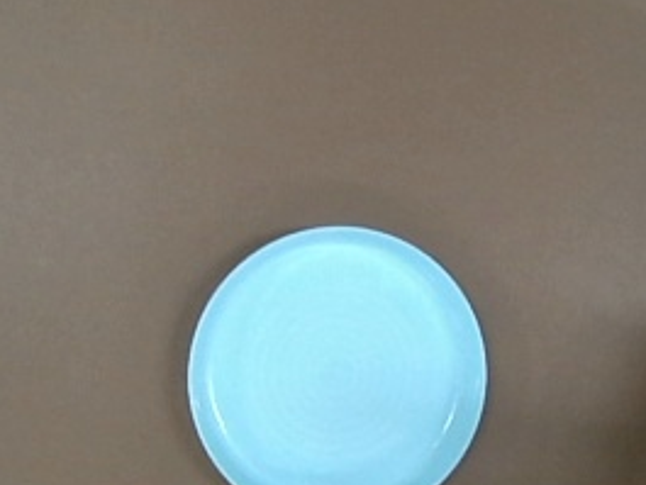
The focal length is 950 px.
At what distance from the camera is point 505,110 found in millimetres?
623

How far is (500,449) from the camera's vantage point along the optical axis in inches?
24.05

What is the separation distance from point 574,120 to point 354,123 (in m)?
0.148

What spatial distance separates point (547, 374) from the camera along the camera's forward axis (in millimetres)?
617

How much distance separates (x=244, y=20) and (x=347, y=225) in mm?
145

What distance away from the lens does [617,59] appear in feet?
2.079

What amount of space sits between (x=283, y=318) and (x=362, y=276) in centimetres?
5.6

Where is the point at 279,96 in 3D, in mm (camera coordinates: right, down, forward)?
(-28, -92, 605)

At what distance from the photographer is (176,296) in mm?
592

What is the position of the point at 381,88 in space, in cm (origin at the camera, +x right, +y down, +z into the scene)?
(3.8, -9.9, 61.3)

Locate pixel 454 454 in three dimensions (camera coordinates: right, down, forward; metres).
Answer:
(0.083, 0.134, 0.591)

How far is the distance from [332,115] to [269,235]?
0.087 metres

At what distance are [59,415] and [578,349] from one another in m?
0.335

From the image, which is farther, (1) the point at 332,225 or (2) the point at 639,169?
(2) the point at 639,169

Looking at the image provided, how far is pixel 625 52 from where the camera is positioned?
2.082 feet

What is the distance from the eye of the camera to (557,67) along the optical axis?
2.061ft

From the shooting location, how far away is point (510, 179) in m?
0.621

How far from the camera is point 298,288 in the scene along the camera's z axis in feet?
1.952

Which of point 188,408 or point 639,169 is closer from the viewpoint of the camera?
point 188,408

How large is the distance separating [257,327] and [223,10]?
0.659 ft
